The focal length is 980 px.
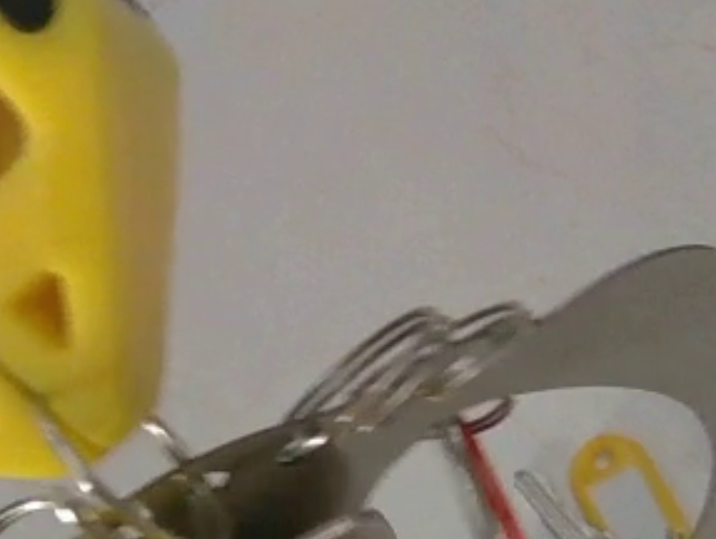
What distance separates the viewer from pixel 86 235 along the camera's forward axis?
0.073 m

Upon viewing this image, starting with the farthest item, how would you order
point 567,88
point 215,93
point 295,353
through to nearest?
point 215,93 > point 567,88 > point 295,353

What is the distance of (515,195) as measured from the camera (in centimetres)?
32.9

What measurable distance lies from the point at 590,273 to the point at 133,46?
247 mm

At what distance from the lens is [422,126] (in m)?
0.357

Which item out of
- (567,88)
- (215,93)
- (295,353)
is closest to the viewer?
(295,353)

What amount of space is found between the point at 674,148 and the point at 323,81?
0.443ft

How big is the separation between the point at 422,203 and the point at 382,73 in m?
0.068

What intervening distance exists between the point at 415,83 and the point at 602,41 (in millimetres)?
69

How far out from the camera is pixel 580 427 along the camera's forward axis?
0.278 meters

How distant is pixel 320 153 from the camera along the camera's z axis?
0.363 m

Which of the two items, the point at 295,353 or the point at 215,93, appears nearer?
the point at 295,353

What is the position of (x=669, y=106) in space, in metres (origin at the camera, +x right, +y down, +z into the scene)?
(0.103, -0.055, 0.334)

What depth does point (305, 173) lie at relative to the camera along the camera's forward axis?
359 millimetres

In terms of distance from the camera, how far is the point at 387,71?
0.378 m

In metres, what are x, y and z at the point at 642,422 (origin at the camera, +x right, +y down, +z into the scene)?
(0.077, 0.042, 0.275)

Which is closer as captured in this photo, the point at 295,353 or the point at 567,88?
the point at 295,353

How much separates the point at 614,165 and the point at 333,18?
141mm

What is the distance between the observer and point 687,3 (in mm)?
359

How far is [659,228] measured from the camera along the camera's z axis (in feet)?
1.012

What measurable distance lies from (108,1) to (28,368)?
0.095 ft

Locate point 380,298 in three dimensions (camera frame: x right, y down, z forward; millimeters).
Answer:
(7, 9, 319)
